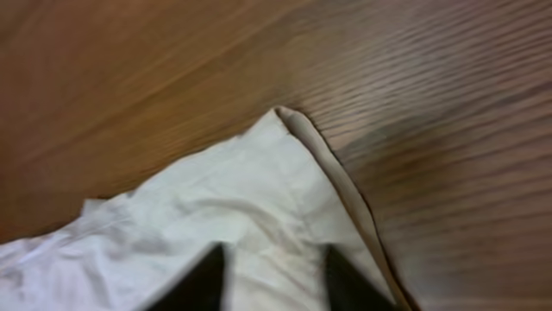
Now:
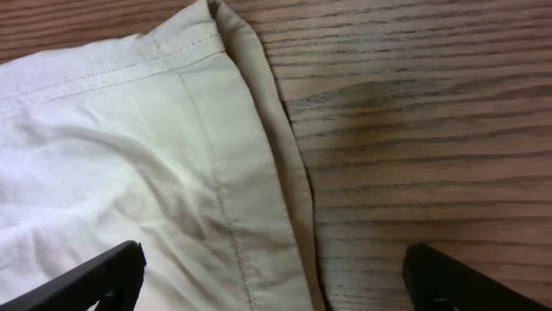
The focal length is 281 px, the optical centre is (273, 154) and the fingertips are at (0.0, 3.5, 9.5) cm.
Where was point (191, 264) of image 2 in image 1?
[297, 274]
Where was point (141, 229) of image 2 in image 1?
[259, 257]
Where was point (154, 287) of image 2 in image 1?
[274, 298]
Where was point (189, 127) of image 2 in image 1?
[276, 183]
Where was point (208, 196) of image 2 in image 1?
[298, 224]
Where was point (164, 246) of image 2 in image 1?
[276, 266]
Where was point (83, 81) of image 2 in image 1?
[207, 171]
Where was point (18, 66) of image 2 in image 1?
[169, 170]
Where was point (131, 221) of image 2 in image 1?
[251, 253]
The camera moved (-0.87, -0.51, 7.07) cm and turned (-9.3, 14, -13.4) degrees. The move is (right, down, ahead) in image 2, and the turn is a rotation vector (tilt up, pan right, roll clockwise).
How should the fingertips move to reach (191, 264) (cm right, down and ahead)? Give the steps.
In image 1: (297, 274)
Lens distortion: small
Without the rotation = (297, 274) rotated by (9.3, -14, 13.4) degrees = (206, 219)
Disparity in y = 219 - 264 = -45 px
Pixels from centre = 219 - 154 = 65 px
Depth = (focal length * move down - pixels from centre * move ahead) / disparity = (281 * (-0.51) - 65 * 7.07) / (-45) = (-143.31 - 459.55) / (-45) = -602.86 / (-45) = 13.4 cm
Right of the camera = (x - centre x) * depth / focal length = (191 - 273) * 13.4 / 281 = -3.9 cm
Down from the camera = (y - centre y) * depth / focal length = (264 - 154) * 13.4 / 281 = 5.2 cm
From the fingertips = (right, down, depth) - fingertips = (-3.9, 5.2, 13.4) - (0.0, 3.5, 9.5) = (-3.9, 1.7, 3.9) cm
Would closing now pinch that exact spot? no
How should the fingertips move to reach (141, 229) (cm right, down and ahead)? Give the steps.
In image 1: (259, 257)
Lens distortion: small
Without the rotation = (259, 257) rotated by (9.3, -14, 13.4) degrees = (172, 198)
Disparity in x = 172 - 141 = 31 px
Pixels from centre = 172 - 273 = -101 px
Depth = (focal length * move right - pixels from centre * move ahead) / disparity = (281 * (-0.87) - (-101) * 7.07) / 31 = (-244.47 - (-714.07)) / 31 = 469.6 / 31 = 15.1 cm
Right of the camera = (x - centre x) * depth / focal length = (141 - 273) * 15.1 / 281 = -7.1 cm
Down from the camera = (y - centre y) * depth / focal length = (229 - 154) * 15.1 / 281 = 4.0 cm
From the fingertips = (right, down, depth) - fingertips = (-7.1, 4.0, 15.1) - (0.0, 3.5, 9.5) = (-7.1, 0.5, 5.6) cm
Would closing now pinch that exact spot? no
